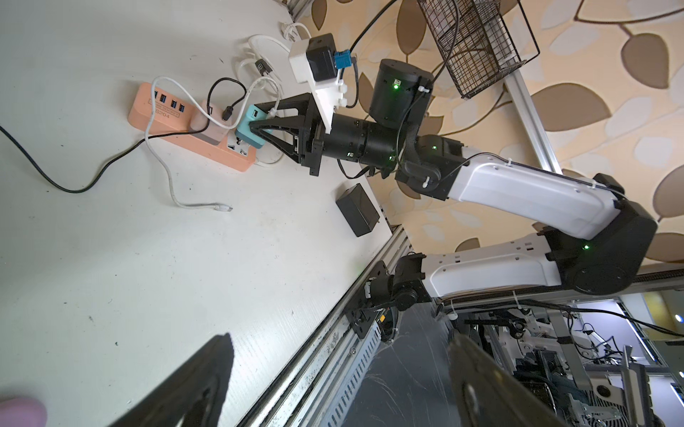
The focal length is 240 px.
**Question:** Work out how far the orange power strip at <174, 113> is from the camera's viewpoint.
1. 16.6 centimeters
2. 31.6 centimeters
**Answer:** 2

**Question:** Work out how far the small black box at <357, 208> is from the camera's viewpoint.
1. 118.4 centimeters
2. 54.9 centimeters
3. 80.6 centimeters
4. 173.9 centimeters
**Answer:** 2

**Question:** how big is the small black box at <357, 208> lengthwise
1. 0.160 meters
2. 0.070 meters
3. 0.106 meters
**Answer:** 3

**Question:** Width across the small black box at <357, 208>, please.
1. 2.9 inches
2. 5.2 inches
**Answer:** 1

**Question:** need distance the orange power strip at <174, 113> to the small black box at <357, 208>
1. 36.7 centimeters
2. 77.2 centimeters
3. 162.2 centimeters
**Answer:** 1

